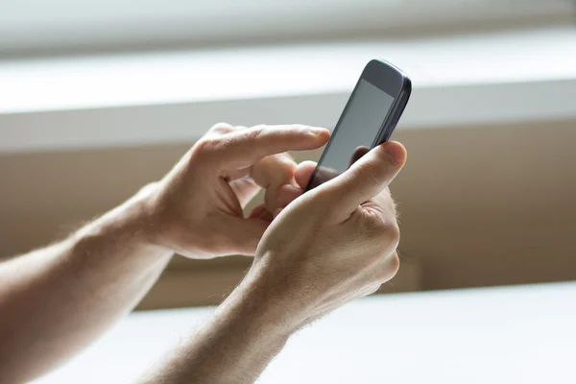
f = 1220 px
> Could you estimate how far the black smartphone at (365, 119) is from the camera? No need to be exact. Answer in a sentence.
I'd estimate 0.86 m.
